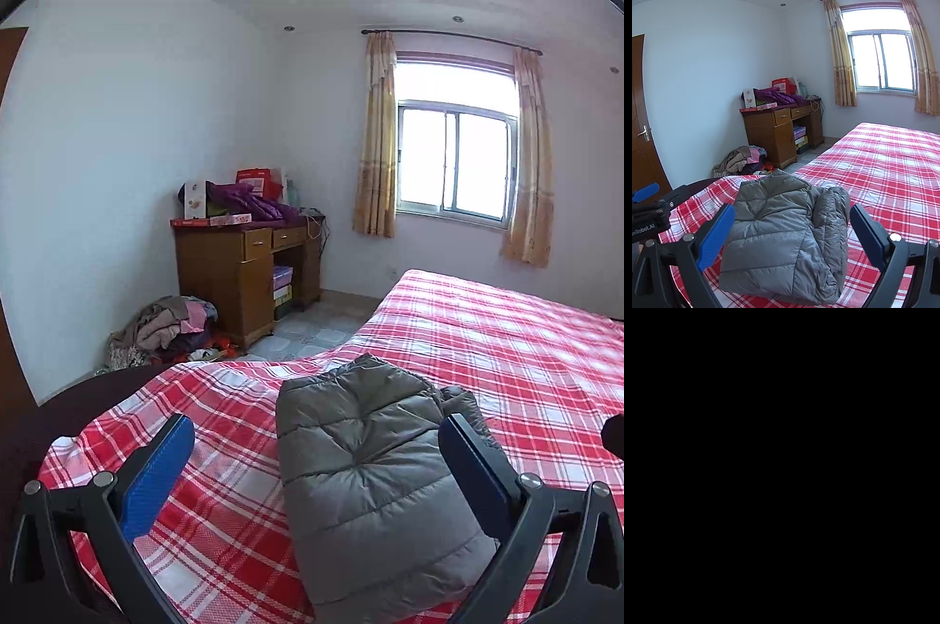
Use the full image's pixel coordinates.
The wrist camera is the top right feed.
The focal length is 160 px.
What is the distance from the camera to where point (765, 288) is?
6.49 inches

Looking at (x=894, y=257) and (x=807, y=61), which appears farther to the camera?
(x=807, y=61)

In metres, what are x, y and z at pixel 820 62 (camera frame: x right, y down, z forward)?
(0.523, -1.454, 2.097)

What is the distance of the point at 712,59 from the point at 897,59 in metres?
2.372

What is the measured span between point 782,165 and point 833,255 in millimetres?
1670

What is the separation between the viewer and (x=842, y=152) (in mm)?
778

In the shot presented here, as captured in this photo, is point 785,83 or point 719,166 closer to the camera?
point 719,166

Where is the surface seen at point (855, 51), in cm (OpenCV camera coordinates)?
(100.7, -152.5, 175.2)

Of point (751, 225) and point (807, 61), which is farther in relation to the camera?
point (807, 61)

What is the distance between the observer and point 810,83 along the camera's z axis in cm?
233.7

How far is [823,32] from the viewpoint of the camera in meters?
1.830

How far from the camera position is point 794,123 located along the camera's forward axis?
7.151 feet

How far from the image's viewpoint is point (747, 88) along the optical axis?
1.898 m

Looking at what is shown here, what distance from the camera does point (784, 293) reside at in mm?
157

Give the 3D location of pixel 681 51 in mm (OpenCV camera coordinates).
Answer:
(-1123, -1114, 1100)

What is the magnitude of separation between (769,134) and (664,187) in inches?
49.95

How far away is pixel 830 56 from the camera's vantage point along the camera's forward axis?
6.405ft

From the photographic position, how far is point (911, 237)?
0.253 metres

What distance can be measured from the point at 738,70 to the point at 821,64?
4.118ft

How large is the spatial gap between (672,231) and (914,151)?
115.9 centimetres

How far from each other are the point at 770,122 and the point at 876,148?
3.833 feet

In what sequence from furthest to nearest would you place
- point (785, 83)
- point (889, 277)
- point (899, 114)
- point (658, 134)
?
1. point (785, 83)
2. point (899, 114)
3. point (658, 134)
4. point (889, 277)

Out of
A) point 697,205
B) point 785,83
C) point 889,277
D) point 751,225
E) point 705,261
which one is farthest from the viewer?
point 785,83
